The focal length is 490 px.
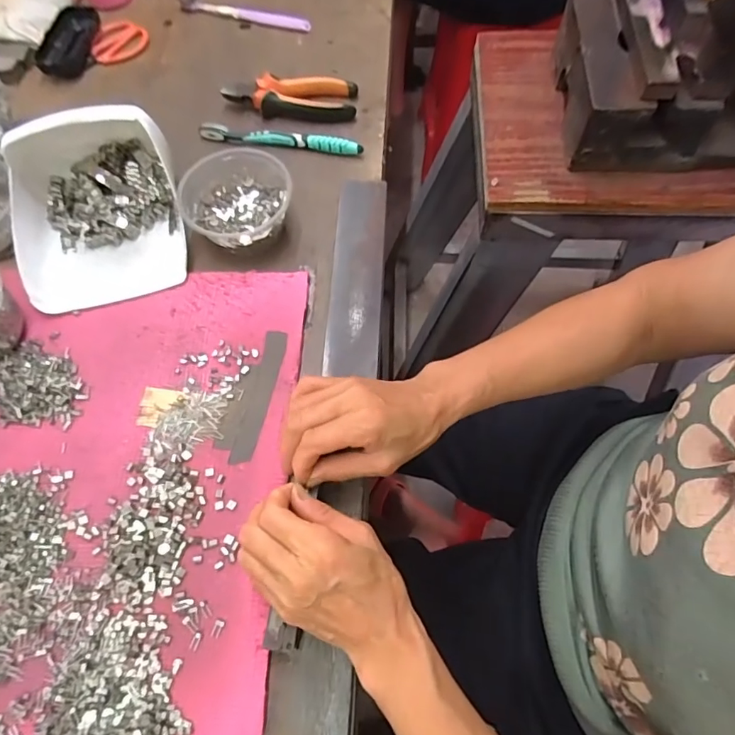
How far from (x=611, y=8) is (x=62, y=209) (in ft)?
2.078

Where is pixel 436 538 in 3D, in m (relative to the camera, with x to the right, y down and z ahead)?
(0.128, 0.318, 0.899)

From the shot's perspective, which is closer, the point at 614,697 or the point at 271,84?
the point at 614,697

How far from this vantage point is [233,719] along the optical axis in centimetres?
32.4

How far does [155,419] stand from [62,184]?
296mm

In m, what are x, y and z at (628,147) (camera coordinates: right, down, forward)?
(0.285, -0.238, 0.548)

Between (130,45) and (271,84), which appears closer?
(271,84)

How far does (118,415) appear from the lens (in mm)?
423

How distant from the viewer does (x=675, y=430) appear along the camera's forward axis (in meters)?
0.324

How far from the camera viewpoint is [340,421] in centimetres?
33.5

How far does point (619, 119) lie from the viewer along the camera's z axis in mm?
521

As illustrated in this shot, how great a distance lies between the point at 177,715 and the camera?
1.061 ft

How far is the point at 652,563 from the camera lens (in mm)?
311

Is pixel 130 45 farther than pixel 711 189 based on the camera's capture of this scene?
Yes

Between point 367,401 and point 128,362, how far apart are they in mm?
242

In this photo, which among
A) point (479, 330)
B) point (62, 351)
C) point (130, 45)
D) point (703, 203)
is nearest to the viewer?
point (62, 351)

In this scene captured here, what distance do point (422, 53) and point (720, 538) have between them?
5.507 ft

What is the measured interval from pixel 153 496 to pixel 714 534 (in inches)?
15.01

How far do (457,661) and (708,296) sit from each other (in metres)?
0.435

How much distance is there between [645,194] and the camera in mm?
559

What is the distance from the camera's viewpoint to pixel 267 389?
428 mm

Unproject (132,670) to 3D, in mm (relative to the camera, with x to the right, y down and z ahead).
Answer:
(-165, 212, 335)

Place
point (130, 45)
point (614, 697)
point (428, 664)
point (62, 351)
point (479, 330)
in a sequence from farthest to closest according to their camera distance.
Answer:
point (479, 330) → point (130, 45) → point (62, 351) → point (614, 697) → point (428, 664)
